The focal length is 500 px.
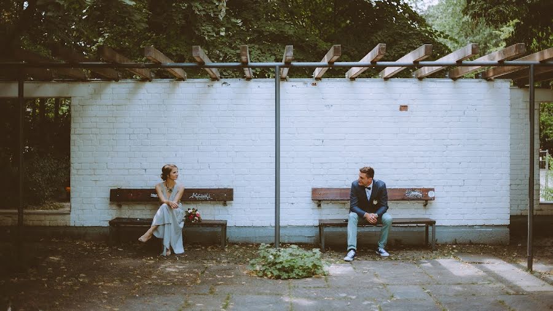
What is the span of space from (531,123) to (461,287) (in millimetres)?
2243

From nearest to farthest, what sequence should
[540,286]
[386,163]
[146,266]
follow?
[540,286], [146,266], [386,163]

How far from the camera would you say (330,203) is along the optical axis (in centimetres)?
792

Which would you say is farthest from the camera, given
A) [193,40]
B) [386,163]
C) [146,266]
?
[193,40]

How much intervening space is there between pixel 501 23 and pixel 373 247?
578 cm

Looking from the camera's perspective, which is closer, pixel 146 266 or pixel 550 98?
pixel 146 266

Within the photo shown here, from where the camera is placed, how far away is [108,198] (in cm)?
800

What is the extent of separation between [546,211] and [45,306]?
807cm

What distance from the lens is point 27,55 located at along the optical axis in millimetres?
5973

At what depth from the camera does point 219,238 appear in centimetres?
798

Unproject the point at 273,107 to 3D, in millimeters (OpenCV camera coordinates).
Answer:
(-53, -754, 7855)

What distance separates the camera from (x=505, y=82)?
7926 mm

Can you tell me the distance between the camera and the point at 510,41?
37.4 feet

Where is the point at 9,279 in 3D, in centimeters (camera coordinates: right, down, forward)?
(-303, 141, 570)

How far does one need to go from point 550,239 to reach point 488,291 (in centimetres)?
380

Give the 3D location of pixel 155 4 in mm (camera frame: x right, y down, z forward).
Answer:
(-2519, -3131, 10430)

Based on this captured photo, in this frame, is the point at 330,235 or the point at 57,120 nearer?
the point at 330,235

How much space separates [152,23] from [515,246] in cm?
799

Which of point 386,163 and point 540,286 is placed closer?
point 540,286

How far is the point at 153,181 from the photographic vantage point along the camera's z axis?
314 inches

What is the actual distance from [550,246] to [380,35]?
5.66 meters

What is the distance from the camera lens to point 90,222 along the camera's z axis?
8039mm

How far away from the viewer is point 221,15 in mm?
9789
